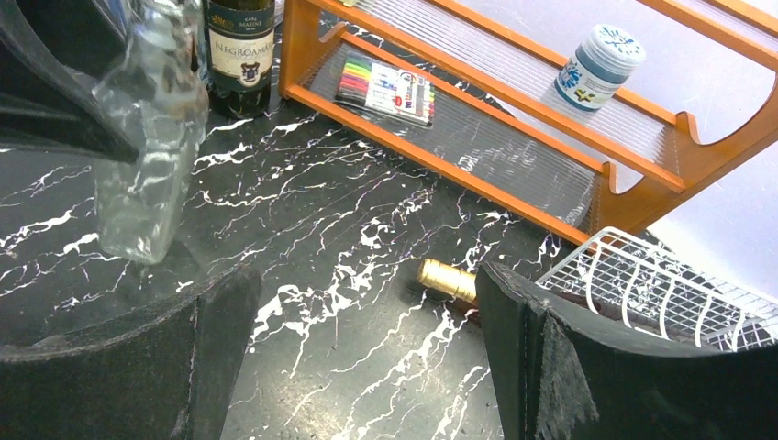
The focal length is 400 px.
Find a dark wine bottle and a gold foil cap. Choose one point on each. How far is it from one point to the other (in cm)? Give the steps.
Dark wine bottle: at (238, 18), depth ≈ 39.4 cm
Gold foil cap: at (441, 277), depth ≈ 41.2 cm
Gap in the image plane ≈ 33.1 cm
Depth gap = 41.2 − 39.4 = 1.8 cm
Straight-line distance = √(gap in the image plane² + depth gap²) = √(33.1² + 1.8²) = 33.1 cm
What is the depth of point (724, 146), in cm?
39.8
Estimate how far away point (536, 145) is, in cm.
64.7
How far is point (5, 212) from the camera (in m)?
0.37
